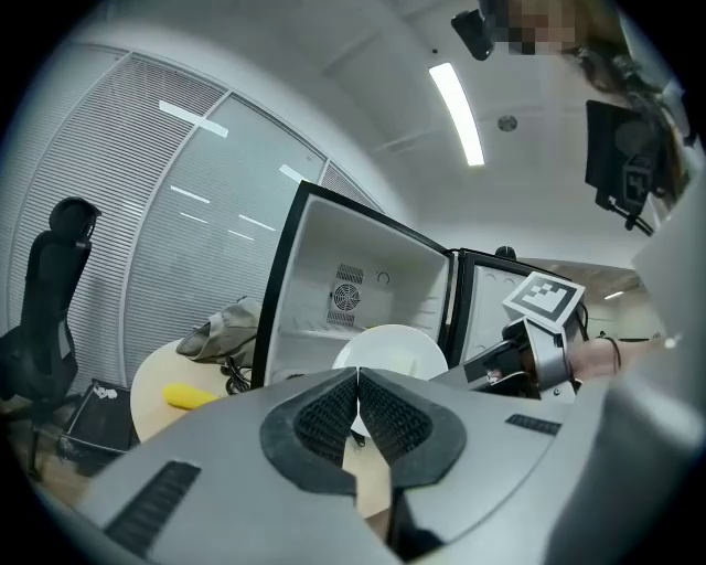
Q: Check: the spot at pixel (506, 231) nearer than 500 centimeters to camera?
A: Yes.
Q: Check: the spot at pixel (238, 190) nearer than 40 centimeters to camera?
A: No.
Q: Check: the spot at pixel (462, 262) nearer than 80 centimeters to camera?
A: Yes.
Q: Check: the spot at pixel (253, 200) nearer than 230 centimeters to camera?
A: Yes.
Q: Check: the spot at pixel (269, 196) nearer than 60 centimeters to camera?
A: No.
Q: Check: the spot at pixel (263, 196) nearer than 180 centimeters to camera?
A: Yes.
